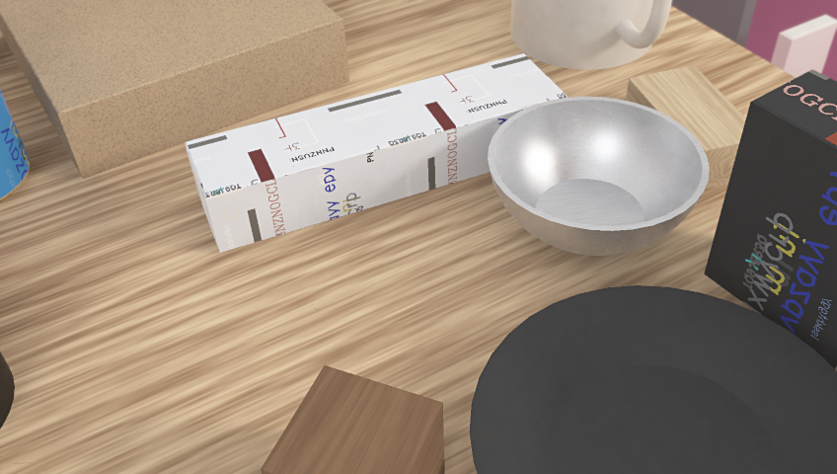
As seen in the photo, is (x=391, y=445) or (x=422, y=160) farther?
(x=422, y=160)

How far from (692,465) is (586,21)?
10.97 inches

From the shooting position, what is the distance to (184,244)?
421mm

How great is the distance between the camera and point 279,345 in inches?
14.64

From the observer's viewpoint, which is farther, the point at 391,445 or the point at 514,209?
the point at 514,209

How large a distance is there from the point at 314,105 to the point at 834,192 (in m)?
0.292

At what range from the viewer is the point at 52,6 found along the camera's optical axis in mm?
515

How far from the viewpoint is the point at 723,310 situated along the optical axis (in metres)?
0.356

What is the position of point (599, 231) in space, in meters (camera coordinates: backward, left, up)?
(-0.363, -0.076, 0.002)

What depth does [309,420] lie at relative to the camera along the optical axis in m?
0.288

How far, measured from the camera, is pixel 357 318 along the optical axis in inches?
15.02

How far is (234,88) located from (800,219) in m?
0.300

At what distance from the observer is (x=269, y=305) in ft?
1.276

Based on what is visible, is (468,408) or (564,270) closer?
(468,408)

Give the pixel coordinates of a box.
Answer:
[358, 150]

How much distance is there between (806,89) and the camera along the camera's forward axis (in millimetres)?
333

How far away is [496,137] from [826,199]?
0.494 ft

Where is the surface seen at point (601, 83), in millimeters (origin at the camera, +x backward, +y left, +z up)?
(-511, -109, 91)
